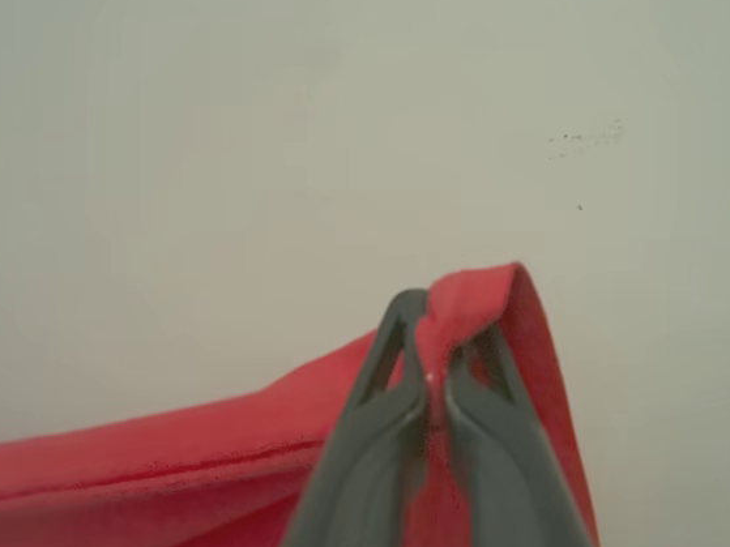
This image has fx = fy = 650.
Q1. From where this photo was taken, how far away is the spot at pixel [342, 124] in millimetres? Digits only.
A1. 259

Q2. The spot at pixel [466, 243] is how far from the camera in millimetres? Digits only.
A2. 258

Q3. In this picture, how far from the camera is the spot at pixel [556, 63] in millimetres? Digits only.
A3. 250

Q4. What depth would a depth sensor at the camera report for the spot at pixel [75, 12] in millimetres? Digits only.
A4. 280

Q5. How far back from the lens is the spot at pixel [358, 76] in millimetres? Digits only.
A5. 257

Q6. The spot at pixel [381, 129]: more than 500 millimeters from the lens or not? (Y/N)
A6. N

Q7. Please compute the straight-line distance between the spot at pixel [556, 63] and the spot at pixel [466, 243]. Use millimetres. Digits only.
A7. 83

Q8. depth of the spot at pixel [244, 95]
Use millimetres. Digits only.
A8. 265

